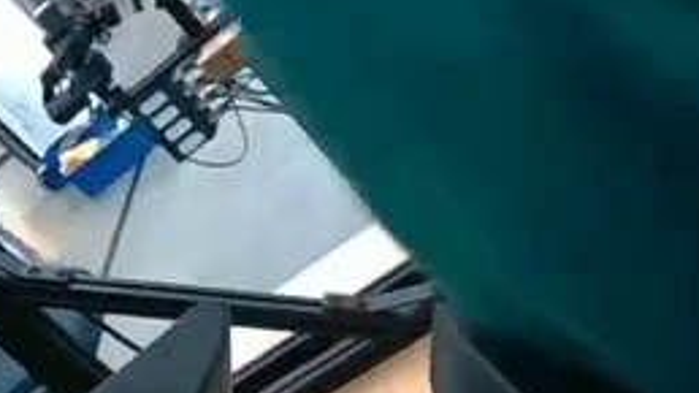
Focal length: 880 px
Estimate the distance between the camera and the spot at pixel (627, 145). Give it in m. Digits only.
0.07
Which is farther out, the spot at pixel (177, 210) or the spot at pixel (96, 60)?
spot at pixel (177, 210)
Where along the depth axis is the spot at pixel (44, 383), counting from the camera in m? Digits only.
0.66
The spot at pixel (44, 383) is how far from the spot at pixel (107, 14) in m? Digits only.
1.58
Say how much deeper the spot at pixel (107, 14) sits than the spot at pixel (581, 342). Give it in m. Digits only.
2.01
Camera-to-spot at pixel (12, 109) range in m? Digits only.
5.01
